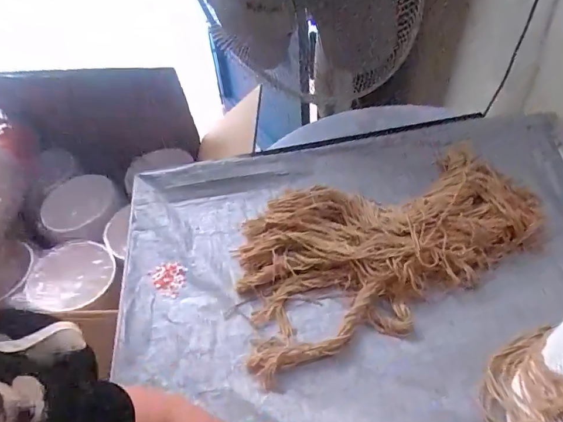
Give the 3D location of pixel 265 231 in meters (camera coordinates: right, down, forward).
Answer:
(-0.021, 0.028, 0.562)

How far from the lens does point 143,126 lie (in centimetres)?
95.6

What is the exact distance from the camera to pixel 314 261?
0.524 meters

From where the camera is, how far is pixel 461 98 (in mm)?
1072

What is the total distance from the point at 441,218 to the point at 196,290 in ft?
1.059

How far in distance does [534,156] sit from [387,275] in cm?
35.0

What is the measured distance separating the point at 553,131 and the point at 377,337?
18.41 inches

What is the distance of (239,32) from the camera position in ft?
2.459

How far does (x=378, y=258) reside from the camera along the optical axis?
503 millimetres

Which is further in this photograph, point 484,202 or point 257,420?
point 484,202

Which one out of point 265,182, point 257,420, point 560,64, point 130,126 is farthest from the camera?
point 130,126

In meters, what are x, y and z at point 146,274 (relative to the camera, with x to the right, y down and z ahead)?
(-0.179, 0.083, 0.555)

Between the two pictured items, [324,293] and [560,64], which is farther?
[560,64]

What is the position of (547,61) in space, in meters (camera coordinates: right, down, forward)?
(0.467, -0.262, 0.739)

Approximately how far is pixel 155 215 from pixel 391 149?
0.375 m

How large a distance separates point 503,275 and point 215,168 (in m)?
0.420

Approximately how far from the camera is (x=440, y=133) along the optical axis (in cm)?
66.2

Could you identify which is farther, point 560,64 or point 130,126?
point 130,126

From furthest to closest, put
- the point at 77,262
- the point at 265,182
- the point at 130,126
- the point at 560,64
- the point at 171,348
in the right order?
the point at 130,126 → the point at 77,262 → the point at 560,64 → the point at 265,182 → the point at 171,348

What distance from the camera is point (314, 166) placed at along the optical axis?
0.655 metres

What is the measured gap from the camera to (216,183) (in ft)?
2.104

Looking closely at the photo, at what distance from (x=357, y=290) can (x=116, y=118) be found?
701 millimetres

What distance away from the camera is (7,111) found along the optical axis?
90.7cm
